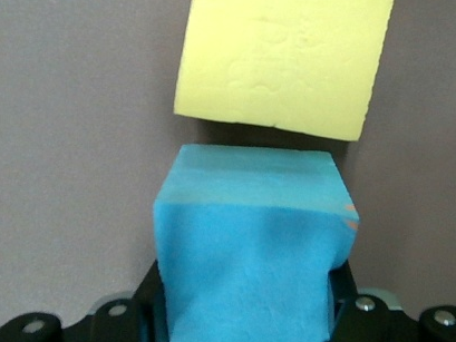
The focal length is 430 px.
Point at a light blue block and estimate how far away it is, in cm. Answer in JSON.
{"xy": [251, 267], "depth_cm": 12.8}
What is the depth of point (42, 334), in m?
0.10
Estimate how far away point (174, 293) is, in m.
0.13
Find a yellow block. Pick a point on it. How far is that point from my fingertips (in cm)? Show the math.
Where the fingertips would meet: pixel (252, 264), depth ≈ 16.4 cm
Yellow block: pixel (284, 30), depth ≈ 13.3 cm
Forward = object depth - fingertip depth = 13.3 - 16.4 = -3.1 cm
Right of the fingertips ≈ 1.2 cm
Down from the fingertips ≈ -8.4 cm
Distance = √(forward² + right² + down²) = √((-3.1)² + 1.2² + (-8.4)²) = 9.0 cm
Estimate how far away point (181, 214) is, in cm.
12.2
